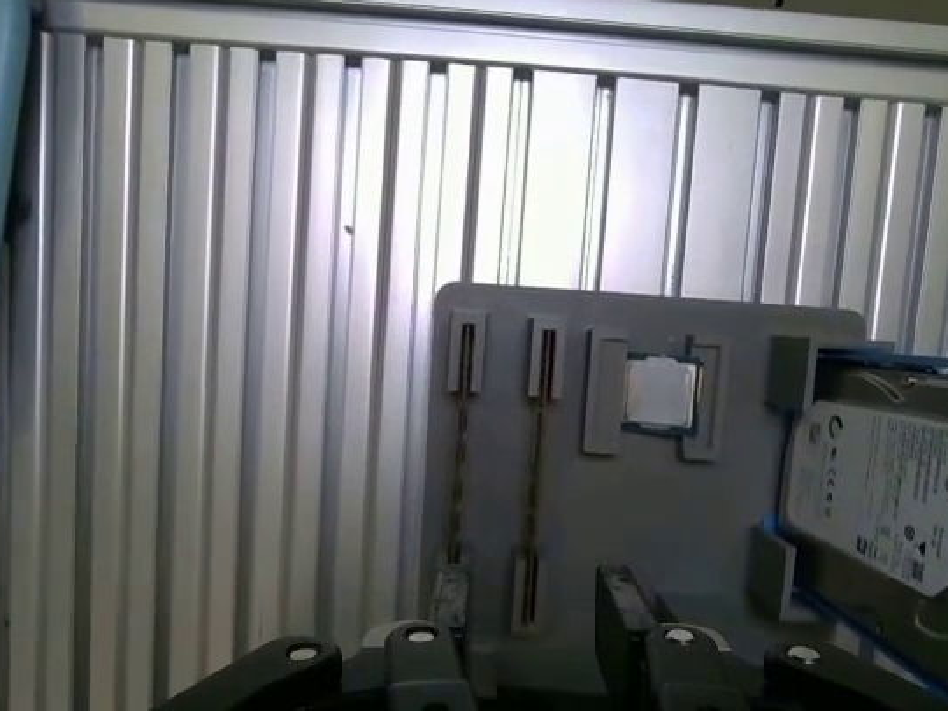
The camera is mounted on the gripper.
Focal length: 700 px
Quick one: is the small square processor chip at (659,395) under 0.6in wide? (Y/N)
N.
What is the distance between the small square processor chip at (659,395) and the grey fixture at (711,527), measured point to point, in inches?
2.8
